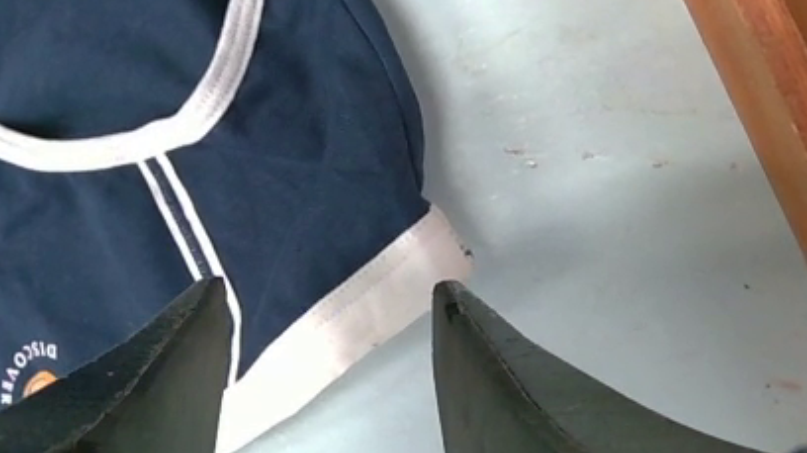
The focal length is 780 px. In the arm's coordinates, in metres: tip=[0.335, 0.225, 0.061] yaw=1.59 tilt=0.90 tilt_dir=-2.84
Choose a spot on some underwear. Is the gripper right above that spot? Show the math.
Underwear: at (48, 105)
Where the gripper would land: (368, 278)
Error right in the image ~ -0.099 m
Error up in the image ~ 0.044 m
Image right, in the arm's axes = (cos(yaw), sin(yaw)) = (cos(1.59), sin(1.59)) = (-0.019, 1.000)
Image up, in the arm's axes = (-sin(yaw), cos(yaw)) = (-1.000, -0.019)
Move = error right * image right + error up * image up = -0.099 * (-0.019, 1.000) + 0.044 * (-1.000, -0.019) = (-0.042, -0.100) m
Goal = tip + move = (0.335, 0.225) + (-0.042, -0.100) = (0.293, 0.125) m
Length of the move = sqrt((-0.042)**2 + (-0.100)**2) = 0.108 m
Lined up (within 0.02 m)? 0.108 >= 0.02, so no
